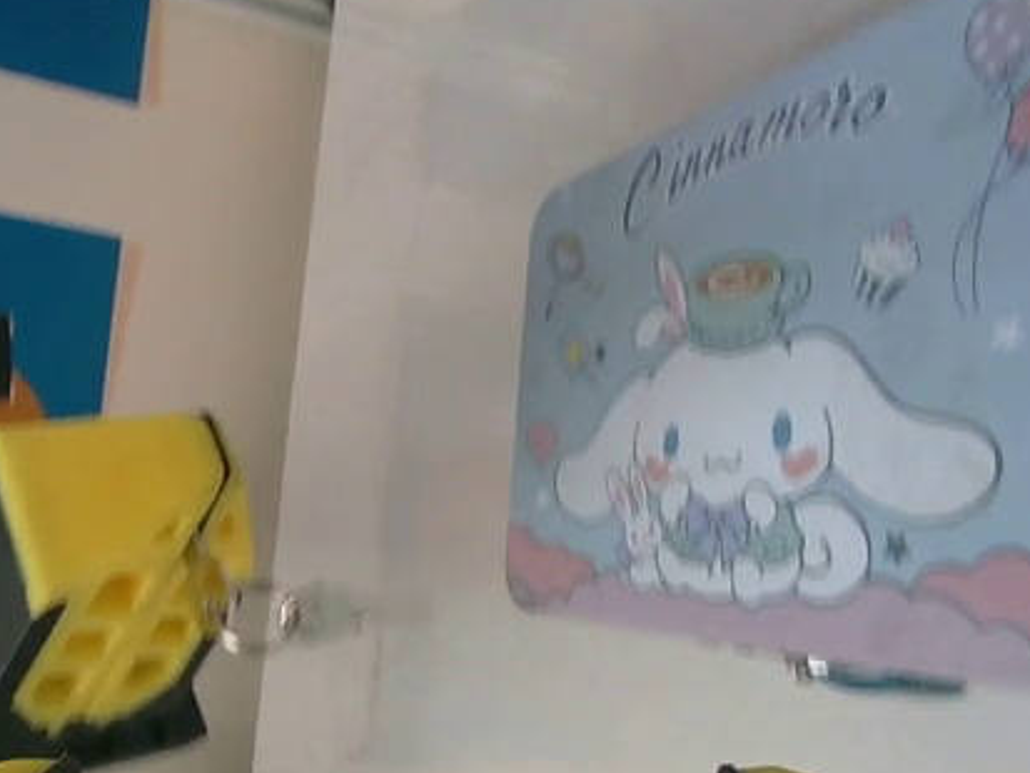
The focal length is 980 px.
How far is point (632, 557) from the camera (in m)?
0.246
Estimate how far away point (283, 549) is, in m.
0.727
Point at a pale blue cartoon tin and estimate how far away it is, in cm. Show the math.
Position in the image: (851, 405)
Edges: (846, 41), (846, 662)
Span in pixels = 662 - 41 = 621 px
Actual span ~ 12.6 cm
Depth = focal length * actual span / span in pixels = 980 * 12.6 / 621 = 19.9 cm
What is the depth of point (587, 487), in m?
0.266
